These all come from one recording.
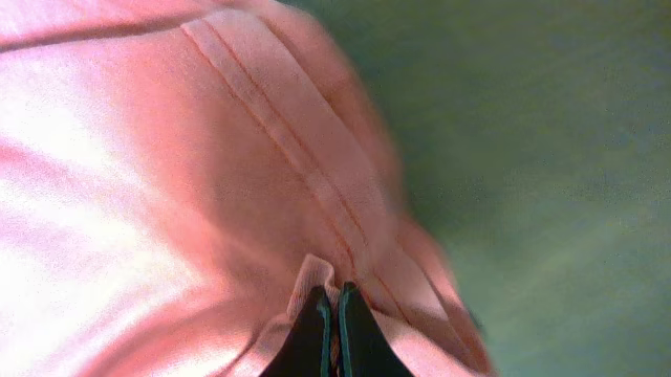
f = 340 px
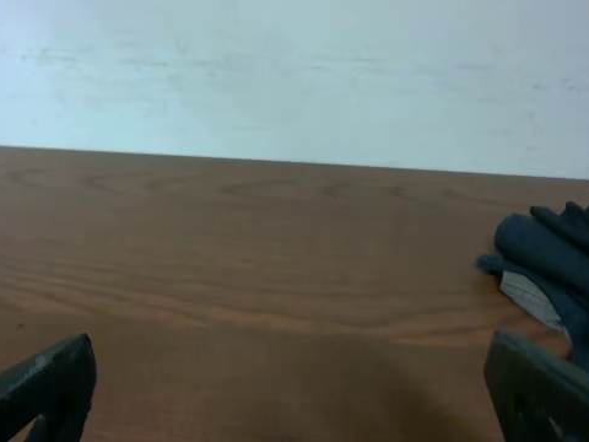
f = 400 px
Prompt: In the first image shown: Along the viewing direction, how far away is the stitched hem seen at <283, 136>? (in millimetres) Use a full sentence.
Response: The camera's distance to the stitched hem seen at <283, 136> comes out to 121 mm.

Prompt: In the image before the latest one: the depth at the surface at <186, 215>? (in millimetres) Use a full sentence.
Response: The z-distance from the camera to the surface at <186, 215> is 121 mm.

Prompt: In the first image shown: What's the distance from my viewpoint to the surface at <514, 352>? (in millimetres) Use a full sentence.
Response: The picture puts the surface at <514, 352> at a depth of 133 mm.

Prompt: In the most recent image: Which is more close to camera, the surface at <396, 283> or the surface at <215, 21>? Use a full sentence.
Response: The surface at <396, 283> and the surface at <215, 21> differ in depth, and the closer of them is the surface at <396, 283>.

